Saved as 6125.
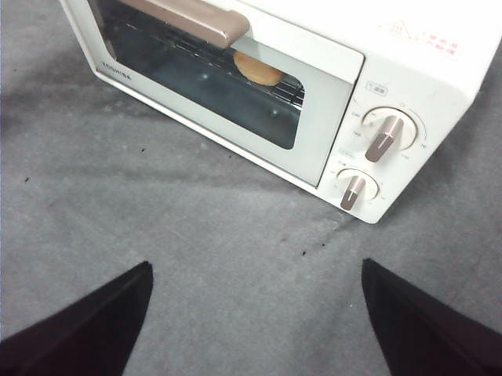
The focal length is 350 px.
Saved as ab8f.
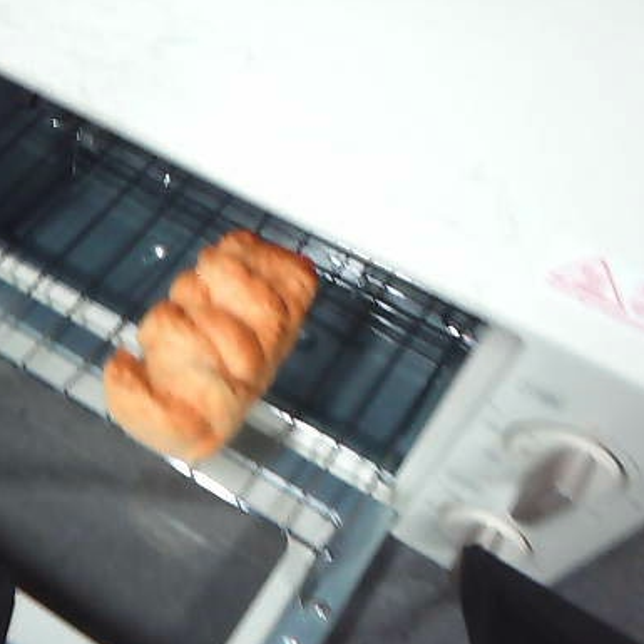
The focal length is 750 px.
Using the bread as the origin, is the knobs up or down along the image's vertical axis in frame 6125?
Down
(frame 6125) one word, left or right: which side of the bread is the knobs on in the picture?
Right
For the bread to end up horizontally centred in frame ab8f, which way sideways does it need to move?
Right
